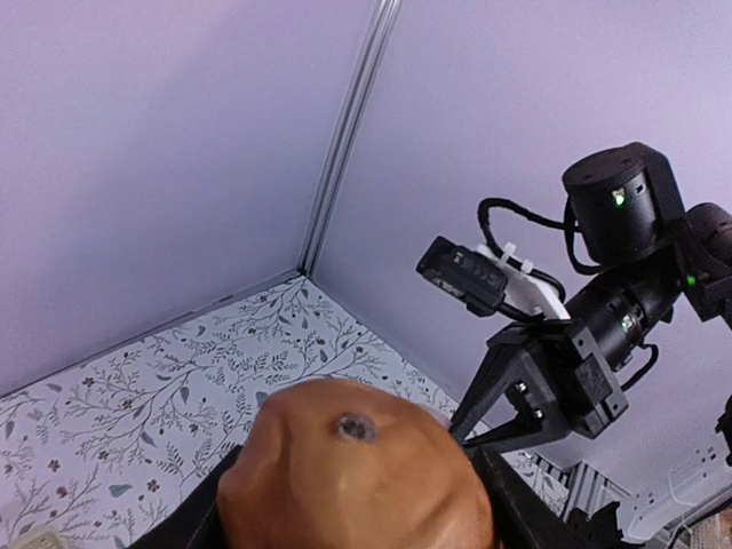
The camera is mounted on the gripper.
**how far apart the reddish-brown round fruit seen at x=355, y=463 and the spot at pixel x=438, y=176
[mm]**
About 636 millimetres.

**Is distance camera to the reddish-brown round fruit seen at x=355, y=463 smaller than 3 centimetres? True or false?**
False.

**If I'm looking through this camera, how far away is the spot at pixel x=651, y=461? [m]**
About 0.542 metres.

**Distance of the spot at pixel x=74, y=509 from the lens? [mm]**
About 323 millimetres.

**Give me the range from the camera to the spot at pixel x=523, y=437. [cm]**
About 20.4 centimetres.

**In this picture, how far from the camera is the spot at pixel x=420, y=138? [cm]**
About 65.1 centimetres.

